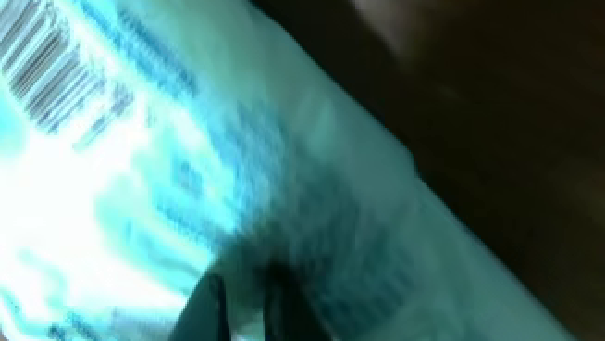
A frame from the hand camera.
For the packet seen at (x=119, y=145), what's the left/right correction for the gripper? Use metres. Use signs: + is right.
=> -0.016
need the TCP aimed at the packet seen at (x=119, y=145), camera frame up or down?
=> up
